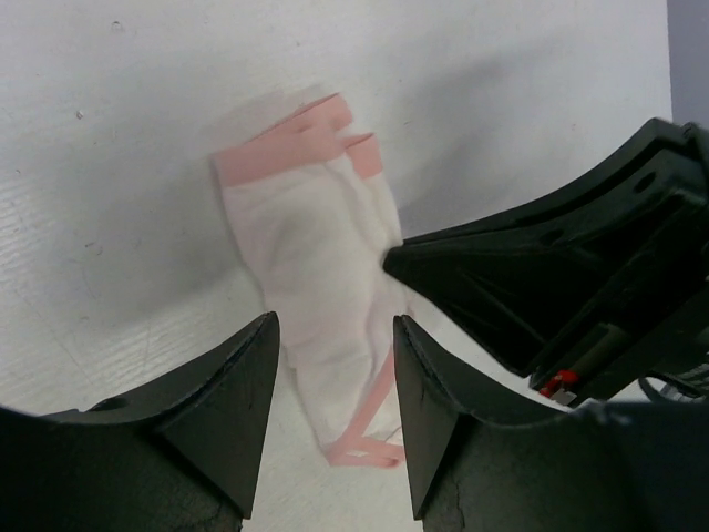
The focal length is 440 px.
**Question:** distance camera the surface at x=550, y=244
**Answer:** I'd estimate 15.6 cm.

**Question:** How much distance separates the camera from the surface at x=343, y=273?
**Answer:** It's roughly 22.6 cm from the lens.

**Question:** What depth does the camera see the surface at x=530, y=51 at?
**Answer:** The surface at x=530, y=51 sits about 31.1 cm away.

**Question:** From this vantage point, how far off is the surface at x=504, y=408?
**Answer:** Roughly 7.0 cm from the viewpoint.

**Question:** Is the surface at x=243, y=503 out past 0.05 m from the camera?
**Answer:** Yep.

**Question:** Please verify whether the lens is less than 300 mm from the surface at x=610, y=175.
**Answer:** Yep.

